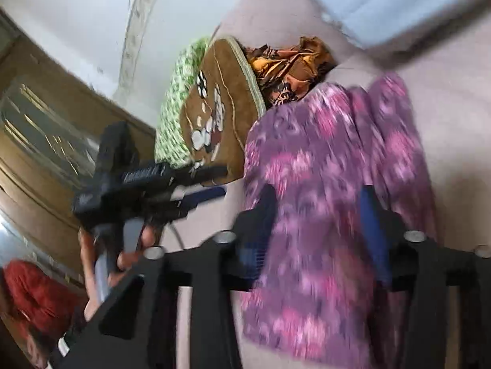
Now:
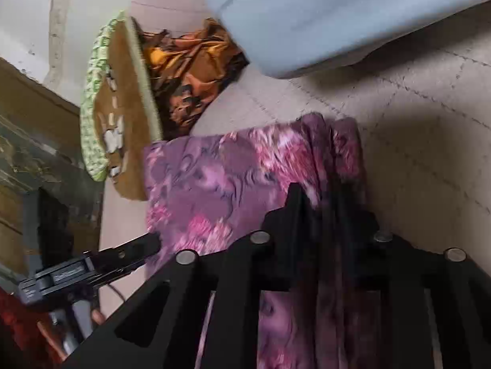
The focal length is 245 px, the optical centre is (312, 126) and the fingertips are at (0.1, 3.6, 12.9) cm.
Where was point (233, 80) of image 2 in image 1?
[319, 81]
